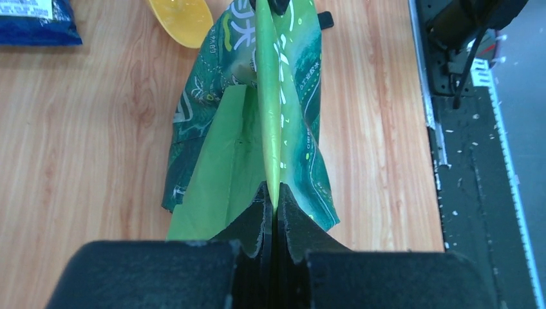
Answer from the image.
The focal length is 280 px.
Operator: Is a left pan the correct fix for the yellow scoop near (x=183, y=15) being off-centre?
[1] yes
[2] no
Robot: [1] yes
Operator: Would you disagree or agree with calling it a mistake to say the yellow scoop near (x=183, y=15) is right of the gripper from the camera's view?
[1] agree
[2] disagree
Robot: [1] agree
